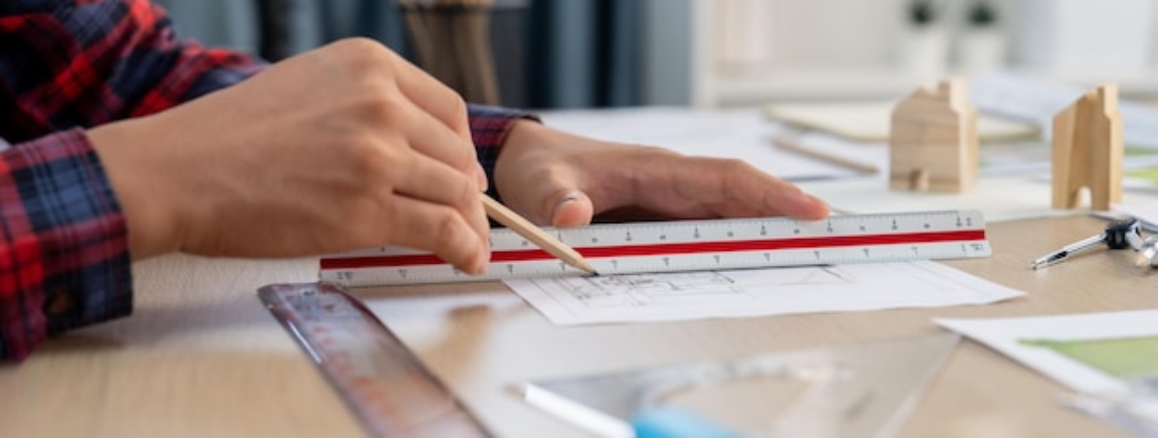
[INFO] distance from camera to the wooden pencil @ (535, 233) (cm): 103.6
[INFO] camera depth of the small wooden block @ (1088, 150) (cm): 122.6
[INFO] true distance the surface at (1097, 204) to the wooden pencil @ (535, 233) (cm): 34.9
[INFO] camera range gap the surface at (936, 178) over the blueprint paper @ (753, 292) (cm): 28.6
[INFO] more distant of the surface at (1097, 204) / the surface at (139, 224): surface at (1097, 204)
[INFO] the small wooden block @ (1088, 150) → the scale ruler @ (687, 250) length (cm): 28.3
